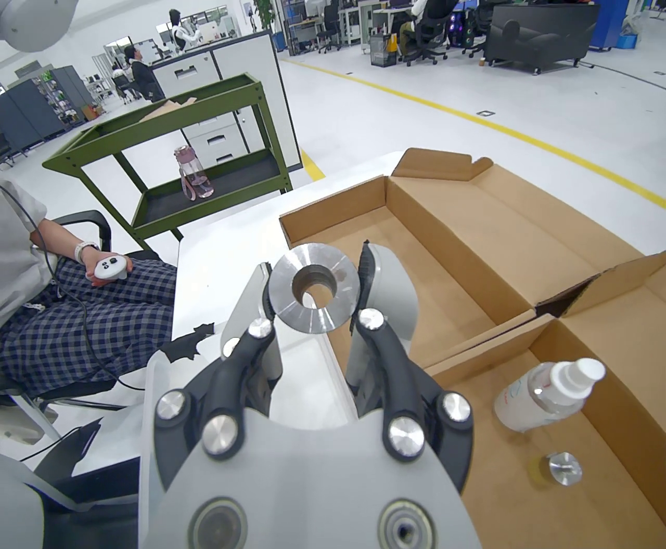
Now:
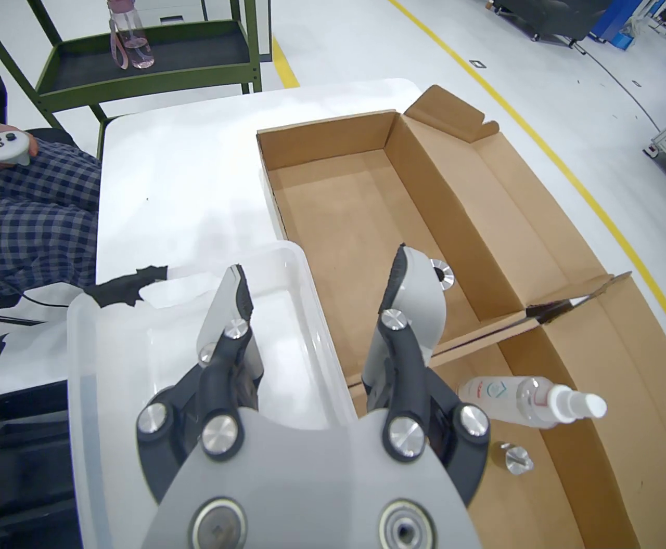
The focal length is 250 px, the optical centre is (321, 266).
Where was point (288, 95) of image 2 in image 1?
[307, 188]
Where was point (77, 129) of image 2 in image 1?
[162, 248]
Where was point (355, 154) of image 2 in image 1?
[361, 216]
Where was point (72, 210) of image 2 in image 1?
[156, 306]
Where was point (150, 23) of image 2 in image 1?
[208, 165]
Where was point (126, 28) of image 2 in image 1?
[191, 172]
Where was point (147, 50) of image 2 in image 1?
[208, 184]
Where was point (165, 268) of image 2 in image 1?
[212, 324]
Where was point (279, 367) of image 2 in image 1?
[312, 407]
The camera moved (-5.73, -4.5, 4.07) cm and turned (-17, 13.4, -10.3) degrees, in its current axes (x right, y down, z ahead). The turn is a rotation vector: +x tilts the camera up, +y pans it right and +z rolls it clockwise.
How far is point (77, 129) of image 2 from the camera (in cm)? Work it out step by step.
Same point in image 1: (162, 248)
Lens distortion: too large to triangulate
Depth ≈ 118.1 cm
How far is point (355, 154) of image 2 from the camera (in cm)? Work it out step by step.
Same point in image 1: (361, 216)
Lens distortion: small
Corrected for the turn = (361, 216) rotated by (17, -13.4, 10.3) degrees = (319, 137)
Parallax in x = 319 − 355 = -36 px
Pixels from centre = 319 − 321 = -2 px
Depth = (focal length × move right − pixels from centre × move ahead) / parallax = (250 × (-5.73) − (-2) × 4.07) / (-36) = (-1432.5 − (-8.14)) / (-36) = -1424.36 / (-36) = 39.6 cm
